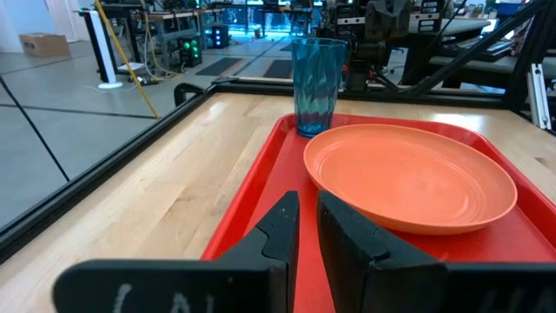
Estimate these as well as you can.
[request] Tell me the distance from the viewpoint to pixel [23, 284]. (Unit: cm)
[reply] 24.4 centimetres
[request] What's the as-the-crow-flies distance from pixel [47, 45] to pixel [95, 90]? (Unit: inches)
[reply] 98.3 inches
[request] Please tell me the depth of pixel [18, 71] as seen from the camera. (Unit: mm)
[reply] 4335 millimetres
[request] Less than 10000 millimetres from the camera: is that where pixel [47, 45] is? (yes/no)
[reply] yes
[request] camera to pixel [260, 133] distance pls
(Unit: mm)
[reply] 532 millimetres
